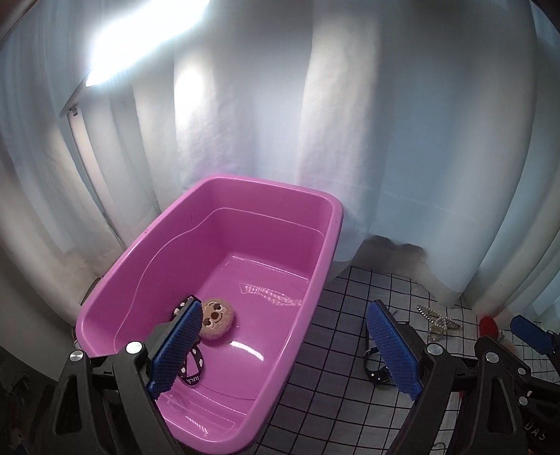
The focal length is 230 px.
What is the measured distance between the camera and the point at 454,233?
0.291m

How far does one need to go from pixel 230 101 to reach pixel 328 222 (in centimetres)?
23.0

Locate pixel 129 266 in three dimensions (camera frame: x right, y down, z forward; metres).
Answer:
(-0.202, 0.050, 0.255)

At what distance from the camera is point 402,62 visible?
0.687ft

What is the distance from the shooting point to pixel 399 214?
0.366 m

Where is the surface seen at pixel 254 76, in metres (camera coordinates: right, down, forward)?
(-0.039, -0.229, 0.290)

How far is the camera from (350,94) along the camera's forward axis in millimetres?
209

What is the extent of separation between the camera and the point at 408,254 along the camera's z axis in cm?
40.5

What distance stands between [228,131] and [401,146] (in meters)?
0.263

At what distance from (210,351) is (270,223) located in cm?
24.4

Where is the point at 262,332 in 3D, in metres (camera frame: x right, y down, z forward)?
(-0.030, 0.177, 0.353)

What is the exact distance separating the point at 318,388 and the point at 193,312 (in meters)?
0.305

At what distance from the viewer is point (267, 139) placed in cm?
36.7

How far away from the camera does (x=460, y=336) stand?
1.031 feet

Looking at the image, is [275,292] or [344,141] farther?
[275,292]

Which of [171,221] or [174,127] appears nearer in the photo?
[171,221]

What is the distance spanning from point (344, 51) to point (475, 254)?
345 millimetres

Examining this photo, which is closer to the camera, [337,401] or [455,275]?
[337,401]

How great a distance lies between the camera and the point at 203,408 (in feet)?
0.831

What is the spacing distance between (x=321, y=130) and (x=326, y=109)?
0.099 ft

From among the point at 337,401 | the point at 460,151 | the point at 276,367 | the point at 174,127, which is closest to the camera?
the point at 276,367

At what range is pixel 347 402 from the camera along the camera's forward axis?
267 millimetres

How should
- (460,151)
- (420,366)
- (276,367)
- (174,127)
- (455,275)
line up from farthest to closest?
(174,127) > (455,275) > (460,151) > (276,367) > (420,366)
